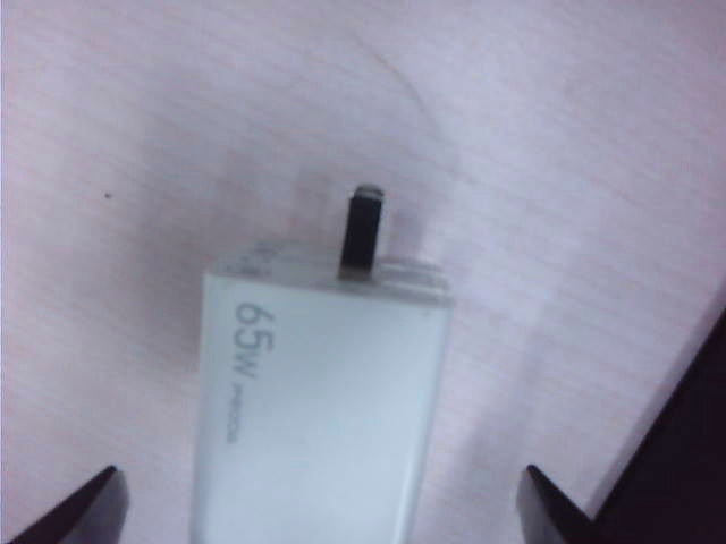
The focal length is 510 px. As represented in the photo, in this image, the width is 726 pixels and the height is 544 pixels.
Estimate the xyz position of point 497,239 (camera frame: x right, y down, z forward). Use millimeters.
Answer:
(31, -8, 127)

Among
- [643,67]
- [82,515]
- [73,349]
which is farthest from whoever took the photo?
[73,349]

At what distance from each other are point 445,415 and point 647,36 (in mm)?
103

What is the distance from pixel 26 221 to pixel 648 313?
16.0 cm

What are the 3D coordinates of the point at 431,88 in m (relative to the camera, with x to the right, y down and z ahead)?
(0.014, -0.042, 0.120)

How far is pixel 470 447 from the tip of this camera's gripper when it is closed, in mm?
59

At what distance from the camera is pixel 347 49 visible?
120 mm

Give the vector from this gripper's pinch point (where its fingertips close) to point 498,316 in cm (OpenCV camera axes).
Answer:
(4.2, -2.5, 3.6)

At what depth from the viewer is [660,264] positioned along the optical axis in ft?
0.408

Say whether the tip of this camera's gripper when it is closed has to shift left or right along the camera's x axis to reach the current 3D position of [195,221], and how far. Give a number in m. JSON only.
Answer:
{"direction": "left", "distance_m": 0.036}

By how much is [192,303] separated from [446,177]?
0.243ft

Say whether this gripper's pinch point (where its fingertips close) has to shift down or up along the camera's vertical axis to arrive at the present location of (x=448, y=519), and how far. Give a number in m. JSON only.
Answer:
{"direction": "down", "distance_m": 0.034}

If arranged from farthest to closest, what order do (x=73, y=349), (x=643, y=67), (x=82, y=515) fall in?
1. (x=73, y=349)
2. (x=643, y=67)
3. (x=82, y=515)

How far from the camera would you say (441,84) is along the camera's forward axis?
4.72 inches

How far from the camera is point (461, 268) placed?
0.129 metres

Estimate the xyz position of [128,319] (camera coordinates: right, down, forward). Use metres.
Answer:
(-0.065, 0.013, 0.139)

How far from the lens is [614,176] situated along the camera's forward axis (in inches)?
4.73

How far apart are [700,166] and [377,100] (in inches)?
2.98

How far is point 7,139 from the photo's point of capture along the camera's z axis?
13.0cm

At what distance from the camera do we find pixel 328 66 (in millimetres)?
121

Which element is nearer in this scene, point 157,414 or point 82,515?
point 82,515

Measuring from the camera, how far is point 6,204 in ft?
0.441

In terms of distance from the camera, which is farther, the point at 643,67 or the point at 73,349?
the point at 73,349

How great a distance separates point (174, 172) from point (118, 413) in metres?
0.070

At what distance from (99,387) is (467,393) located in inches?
4.01

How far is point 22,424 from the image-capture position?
0.490ft
